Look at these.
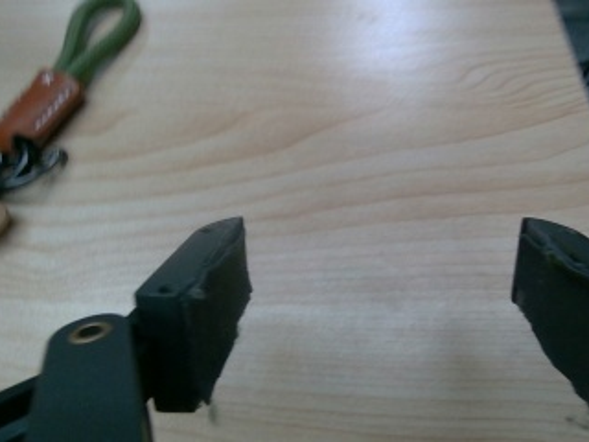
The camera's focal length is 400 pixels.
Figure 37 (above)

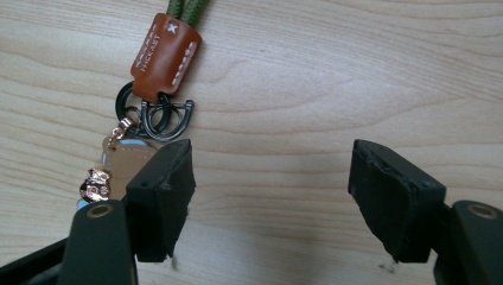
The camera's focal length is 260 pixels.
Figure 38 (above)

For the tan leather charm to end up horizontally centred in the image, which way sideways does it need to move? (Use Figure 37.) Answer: Right
